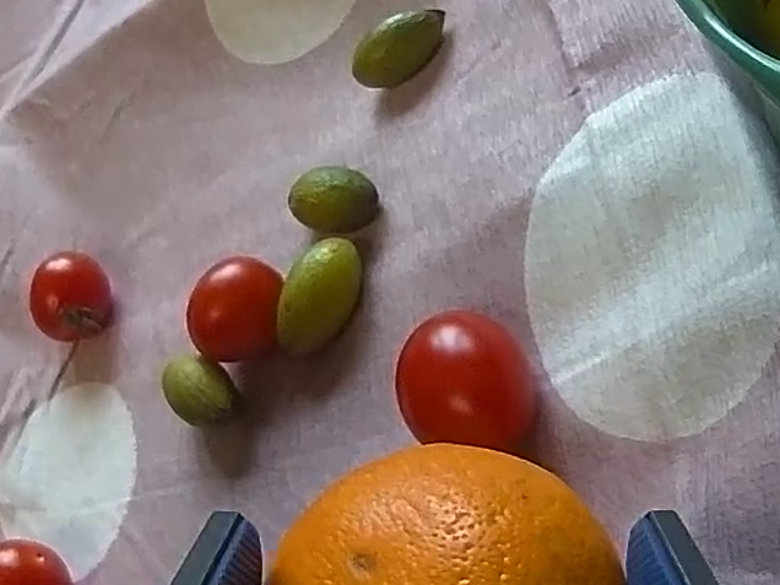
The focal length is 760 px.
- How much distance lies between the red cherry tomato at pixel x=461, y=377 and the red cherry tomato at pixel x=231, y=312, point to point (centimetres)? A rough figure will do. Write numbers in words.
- eight centimetres
